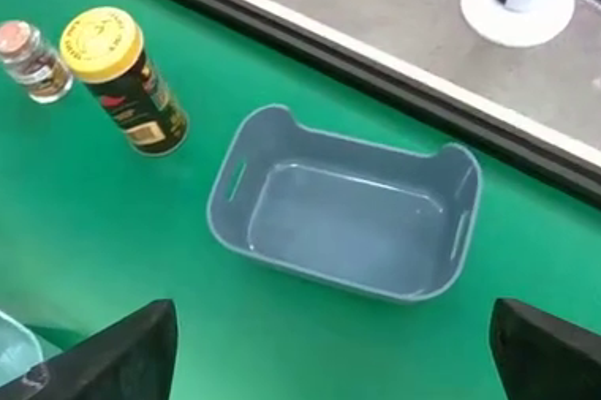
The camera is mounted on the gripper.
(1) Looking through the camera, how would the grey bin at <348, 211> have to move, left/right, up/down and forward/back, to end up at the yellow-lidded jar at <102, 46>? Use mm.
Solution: left by 155 mm; up by 97 mm; back by 57 mm
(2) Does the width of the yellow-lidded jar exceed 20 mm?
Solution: yes
